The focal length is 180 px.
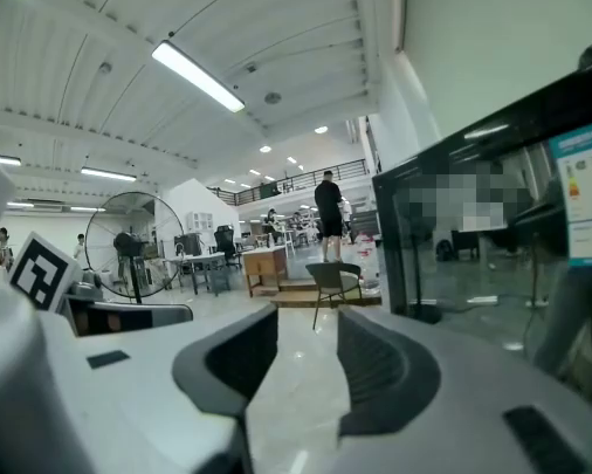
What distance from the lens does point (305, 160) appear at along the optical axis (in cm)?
492.2

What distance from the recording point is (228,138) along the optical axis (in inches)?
114.87

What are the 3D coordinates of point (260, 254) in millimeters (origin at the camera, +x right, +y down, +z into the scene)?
(-549, 274, 2711)

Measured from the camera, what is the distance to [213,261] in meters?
3.69

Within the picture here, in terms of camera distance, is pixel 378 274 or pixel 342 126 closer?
pixel 378 274

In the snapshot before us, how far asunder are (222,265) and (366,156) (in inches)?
194.03

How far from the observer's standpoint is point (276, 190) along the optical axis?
4.75m

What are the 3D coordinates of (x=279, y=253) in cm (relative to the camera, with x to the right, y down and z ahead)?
(-26.6, 25.9, 277.3)

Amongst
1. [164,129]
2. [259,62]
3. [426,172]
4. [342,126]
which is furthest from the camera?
[342,126]

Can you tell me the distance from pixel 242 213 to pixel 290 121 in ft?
9.97

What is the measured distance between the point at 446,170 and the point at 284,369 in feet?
4.82

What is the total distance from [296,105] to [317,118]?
40.1 centimetres

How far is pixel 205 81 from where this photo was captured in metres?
1.28

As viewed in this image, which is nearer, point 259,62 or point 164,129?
point 259,62

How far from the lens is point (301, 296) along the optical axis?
237.3cm

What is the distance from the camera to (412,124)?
113.4cm

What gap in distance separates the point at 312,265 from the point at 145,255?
4.80 m

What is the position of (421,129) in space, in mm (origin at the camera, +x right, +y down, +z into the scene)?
(1045, -877, 1098)

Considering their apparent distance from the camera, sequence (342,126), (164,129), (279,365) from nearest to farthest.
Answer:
(279,365), (164,129), (342,126)

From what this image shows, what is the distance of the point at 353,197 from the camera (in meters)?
5.27

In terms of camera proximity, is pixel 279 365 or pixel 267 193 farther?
pixel 267 193

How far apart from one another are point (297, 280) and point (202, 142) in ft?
9.98

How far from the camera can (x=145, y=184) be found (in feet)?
12.71
